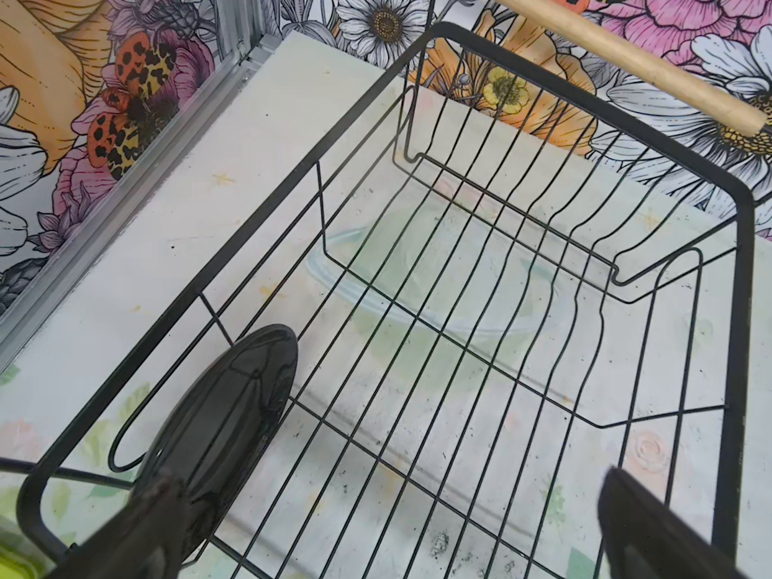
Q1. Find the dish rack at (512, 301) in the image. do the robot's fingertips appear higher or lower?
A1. The robot's fingertips are lower in the image.

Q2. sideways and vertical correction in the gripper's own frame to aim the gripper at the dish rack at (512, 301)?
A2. It's 12.6 cm right and 14.4 cm down.

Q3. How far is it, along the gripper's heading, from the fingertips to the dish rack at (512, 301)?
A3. 30.7 cm along the approach axis.

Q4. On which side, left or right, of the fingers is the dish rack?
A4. From what I can see, right.

